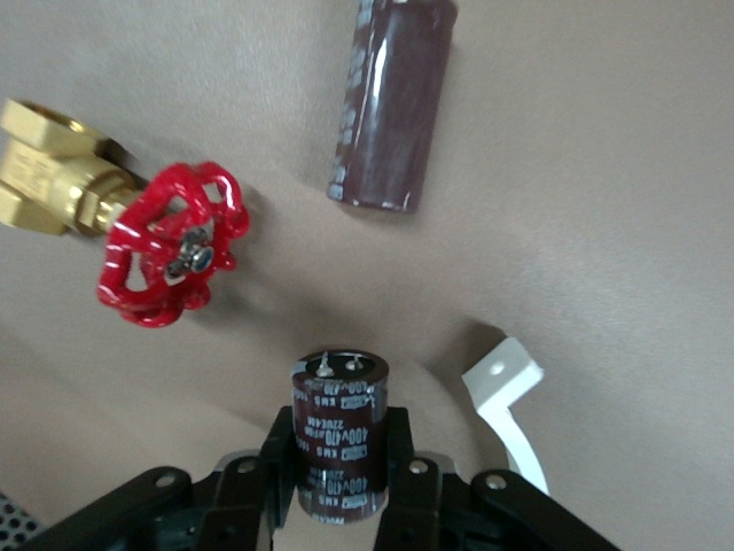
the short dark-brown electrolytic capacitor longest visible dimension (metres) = 0.055
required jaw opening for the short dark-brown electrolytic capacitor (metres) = 0.029
